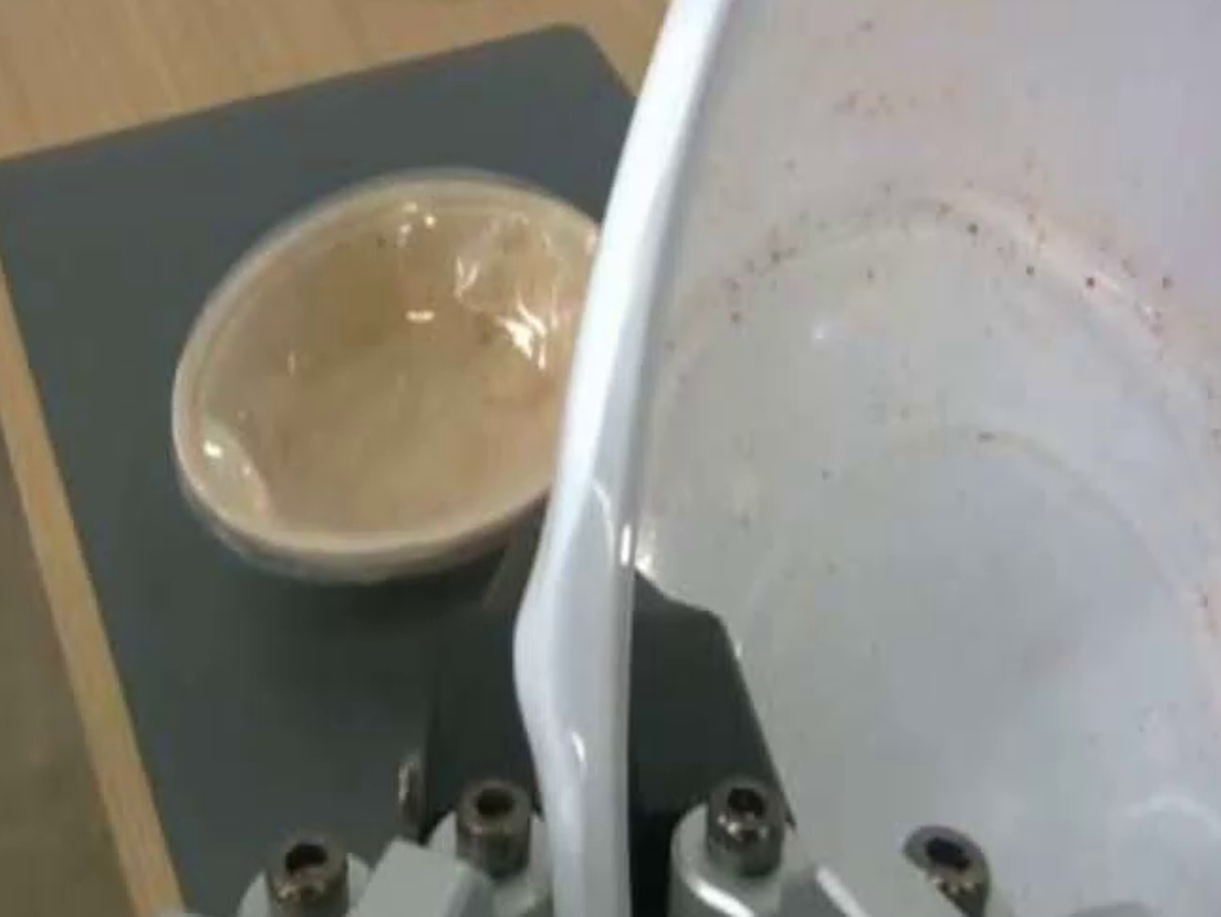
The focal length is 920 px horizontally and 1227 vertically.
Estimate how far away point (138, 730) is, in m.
0.366
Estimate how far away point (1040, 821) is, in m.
0.176
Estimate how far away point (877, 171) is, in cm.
16.0
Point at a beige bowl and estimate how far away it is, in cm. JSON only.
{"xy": [371, 375], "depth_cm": 42.4}
